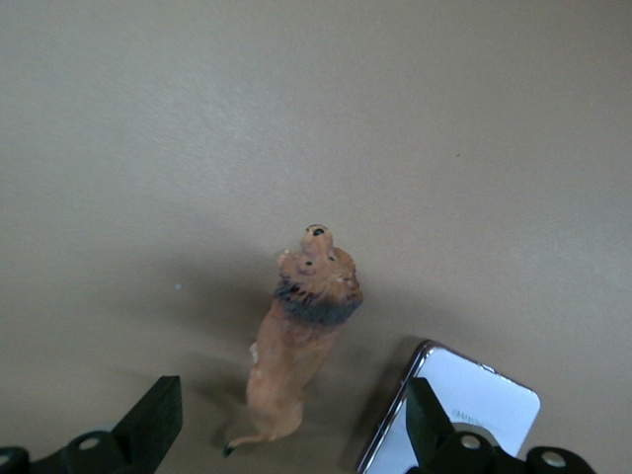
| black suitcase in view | No |
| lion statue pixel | (x=301, y=341) |
